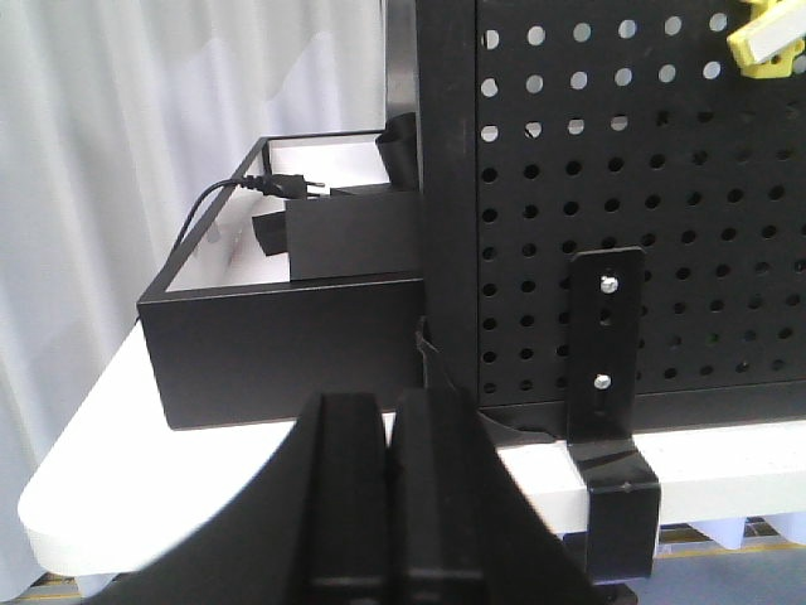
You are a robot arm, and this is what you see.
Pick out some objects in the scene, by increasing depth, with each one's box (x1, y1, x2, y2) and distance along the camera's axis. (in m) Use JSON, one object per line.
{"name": "black perforated metal panel", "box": [476, 0, 806, 406], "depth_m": 0.230}
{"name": "black metal bracket", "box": [567, 247, 661, 582], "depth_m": 0.267}
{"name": "black open box", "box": [137, 131, 423, 429], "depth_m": 0.297}

